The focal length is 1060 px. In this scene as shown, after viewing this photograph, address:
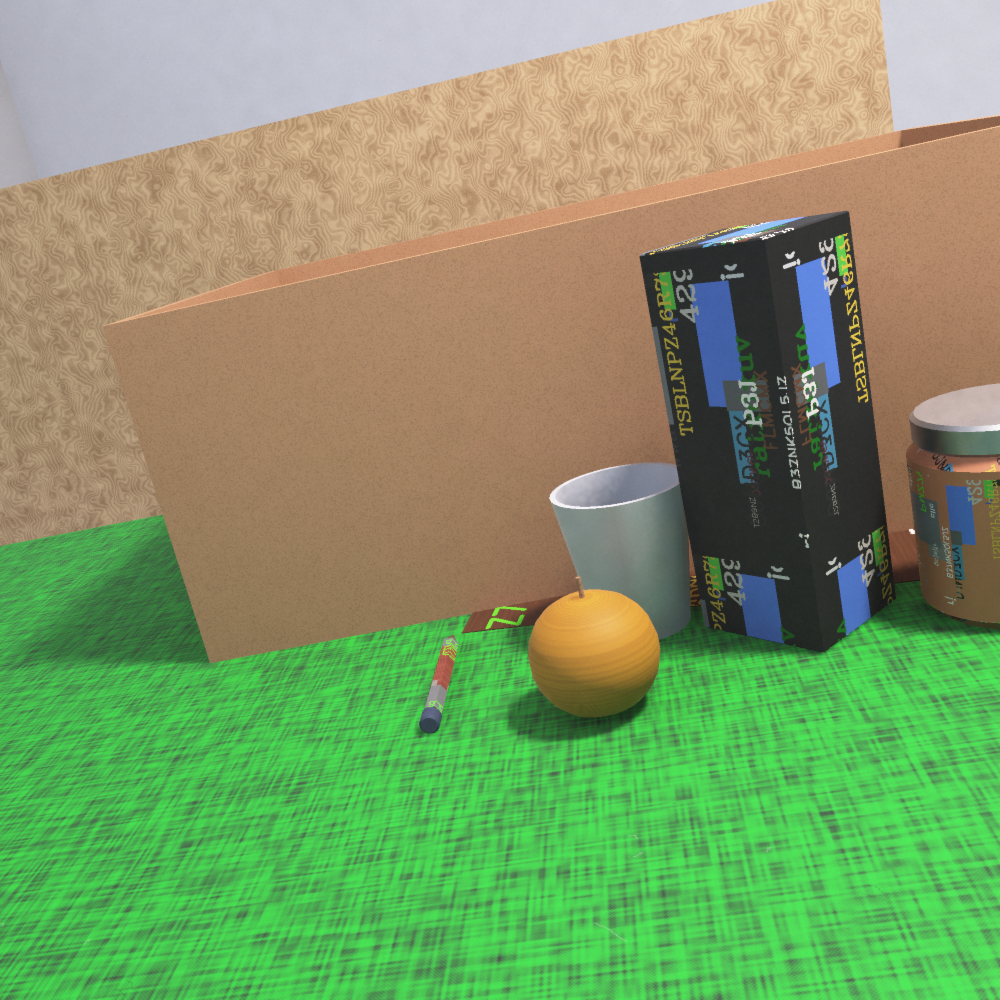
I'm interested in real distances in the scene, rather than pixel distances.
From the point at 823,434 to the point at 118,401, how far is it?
103.9 cm

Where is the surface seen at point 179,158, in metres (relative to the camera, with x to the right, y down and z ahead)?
(-0.372, -0.396, 1.228)

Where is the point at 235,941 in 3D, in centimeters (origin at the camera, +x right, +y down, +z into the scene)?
(-10.0, 16.7, 40.0)

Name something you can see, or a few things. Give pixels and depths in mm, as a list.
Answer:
- box (773, 427): 490 mm

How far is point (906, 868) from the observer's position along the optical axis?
1.176 ft

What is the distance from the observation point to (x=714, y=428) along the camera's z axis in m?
0.517

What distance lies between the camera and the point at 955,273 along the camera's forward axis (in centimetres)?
59.6

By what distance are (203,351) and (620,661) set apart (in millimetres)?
315

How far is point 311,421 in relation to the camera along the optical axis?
0.632m

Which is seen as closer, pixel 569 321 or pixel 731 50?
pixel 569 321

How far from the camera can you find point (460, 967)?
14.15 inches

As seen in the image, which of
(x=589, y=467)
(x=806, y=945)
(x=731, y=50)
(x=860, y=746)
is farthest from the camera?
(x=731, y=50)

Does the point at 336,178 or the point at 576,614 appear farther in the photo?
the point at 336,178

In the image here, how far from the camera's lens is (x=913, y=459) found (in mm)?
509

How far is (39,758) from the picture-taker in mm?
596

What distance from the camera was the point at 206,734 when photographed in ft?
1.900

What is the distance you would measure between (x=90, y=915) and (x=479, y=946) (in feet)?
0.580

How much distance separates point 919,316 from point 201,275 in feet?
2.974
